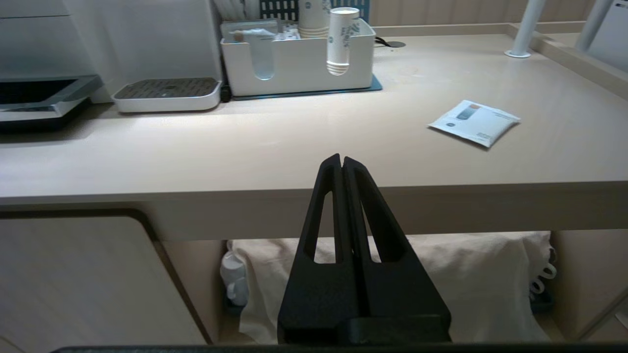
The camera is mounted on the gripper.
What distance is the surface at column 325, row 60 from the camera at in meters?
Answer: 0.591 metres
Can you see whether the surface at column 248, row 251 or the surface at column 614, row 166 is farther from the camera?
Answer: the surface at column 248, row 251
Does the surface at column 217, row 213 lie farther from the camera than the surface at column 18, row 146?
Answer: nope
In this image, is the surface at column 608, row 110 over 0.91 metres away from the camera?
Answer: nope
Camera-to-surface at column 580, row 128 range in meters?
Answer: 0.503 metres
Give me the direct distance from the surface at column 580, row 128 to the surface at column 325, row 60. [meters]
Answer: 0.437 metres
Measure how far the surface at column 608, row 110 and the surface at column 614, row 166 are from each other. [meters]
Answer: 0.192 metres
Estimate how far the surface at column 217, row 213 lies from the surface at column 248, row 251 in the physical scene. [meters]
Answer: 0.305 metres
